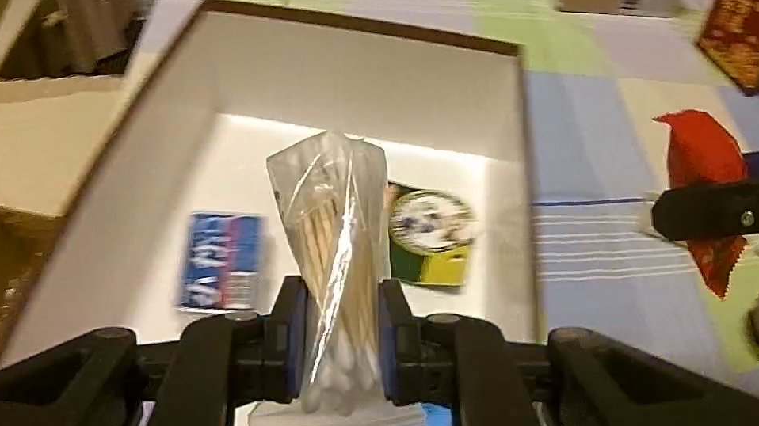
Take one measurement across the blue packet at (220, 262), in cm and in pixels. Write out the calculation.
Real size ≈ 5.1 cm
Opposite edges: (183, 260), (260, 266)
Apparent size = sqrt((260 - 183)^2 + (266 - 260)^2) = 77 px
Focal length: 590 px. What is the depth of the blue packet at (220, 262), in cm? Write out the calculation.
Distance = focal length * real size / apparent size = 590 * 5.1 / 77 = 39.1 cm
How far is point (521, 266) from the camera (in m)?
0.31
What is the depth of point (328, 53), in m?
0.46
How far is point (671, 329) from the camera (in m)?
0.38
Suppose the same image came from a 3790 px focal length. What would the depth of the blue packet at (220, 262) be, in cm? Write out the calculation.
Distance = focal length * real size / apparent size = 3790 * 5.1 / 77 = 251.0 cm
